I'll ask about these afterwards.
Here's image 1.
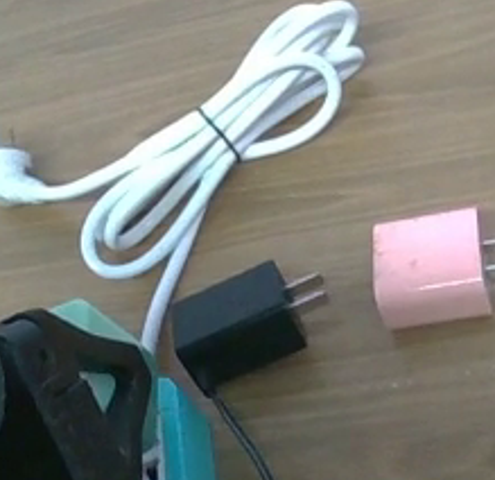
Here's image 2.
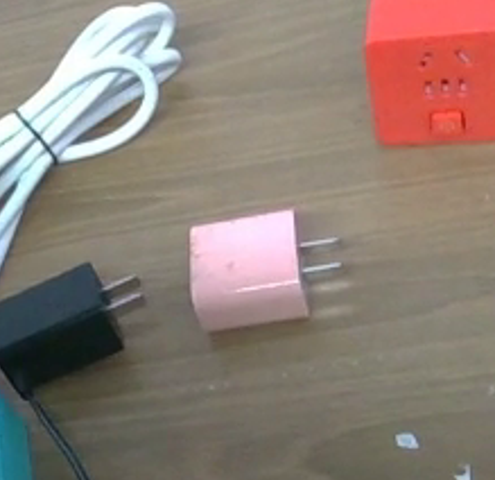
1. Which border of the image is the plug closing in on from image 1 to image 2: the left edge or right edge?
Left edge
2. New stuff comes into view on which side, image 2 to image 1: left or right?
Left
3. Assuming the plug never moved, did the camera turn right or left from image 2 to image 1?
Left
